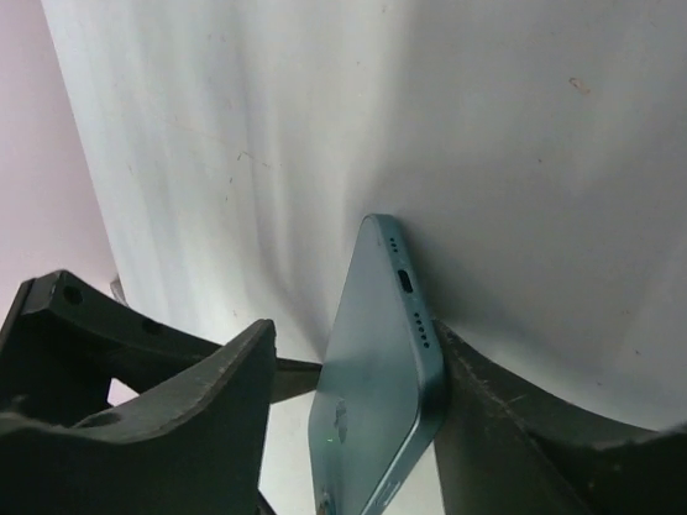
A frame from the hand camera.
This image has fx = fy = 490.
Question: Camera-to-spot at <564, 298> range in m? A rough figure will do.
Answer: The scene depth at the spot at <564, 298> is 0.11 m.

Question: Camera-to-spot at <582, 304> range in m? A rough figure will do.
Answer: The scene depth at the spot at <582, 304> is 0.11 m.

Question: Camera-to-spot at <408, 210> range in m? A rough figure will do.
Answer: The scene depth at the spot at <408, 210> is 0.15 m.

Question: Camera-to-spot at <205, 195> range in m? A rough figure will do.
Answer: The scene depth at the spot at <205, 195> is 0.28 m.

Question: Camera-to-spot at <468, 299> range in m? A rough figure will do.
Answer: The scene depth at the spot at <468, 299> is 0.14 m.

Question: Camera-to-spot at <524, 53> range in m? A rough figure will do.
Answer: The scene depth at the spot at <524, 53> is 0.10 m.

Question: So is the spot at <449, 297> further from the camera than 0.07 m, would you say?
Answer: yes

